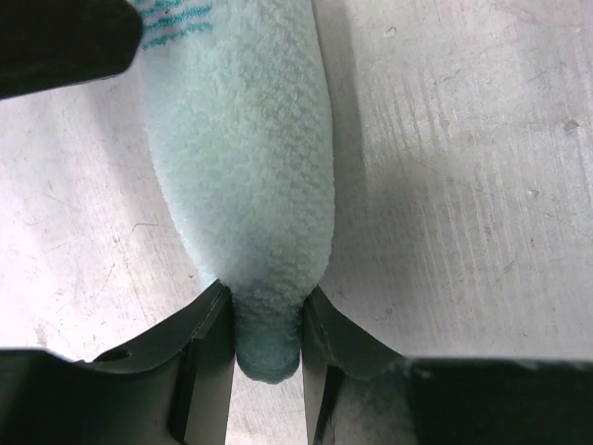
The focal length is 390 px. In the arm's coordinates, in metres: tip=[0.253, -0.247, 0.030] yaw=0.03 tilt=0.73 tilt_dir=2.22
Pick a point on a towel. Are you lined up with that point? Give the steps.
Towel: at (237, 103)
Spot straight below the gripper: (291, 268)
Error right in the image ~ 0.006 m, after correcting for the viewing angle (in raw pixels, the point is left of the landing spot)
Error up in the image ~ 0.066 m
Image right, in the arm's axes = (cos(yaw), sin(yaw)) = (cos(0.03), sin(0.03)) = (1.000, 0.030)
Image up, in the arm's axes = (-sin(yaw), cos(yaw)) = (-0.030, 1.000)
Move = error right * image right + error up * image up = 0.006 * (1.000, 0.030) + 0.066 * (-0.030, 1.000) = (0.004, 0.066) m
Target = tip + move = (0.253, -0.247) + (0.004, 0.066) = (0.257, -0.181) m
Distance to move = sqrt(0.004**2 + 0.066**2) = 0.066 m
Lined up (within 0.02 m)? 0.066 >= 0.02, so no
